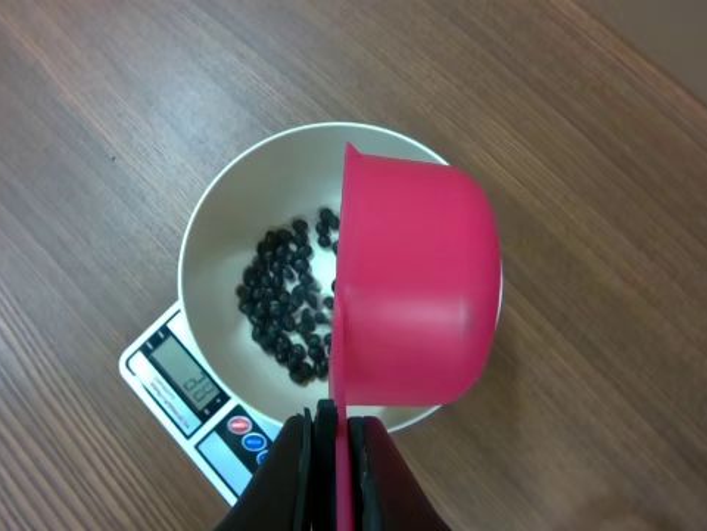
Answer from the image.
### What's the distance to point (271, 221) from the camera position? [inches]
12.2

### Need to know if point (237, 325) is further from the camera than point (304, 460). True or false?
True.

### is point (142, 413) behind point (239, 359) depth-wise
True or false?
True.

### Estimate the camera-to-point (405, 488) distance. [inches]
2.6

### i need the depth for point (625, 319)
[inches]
14.1

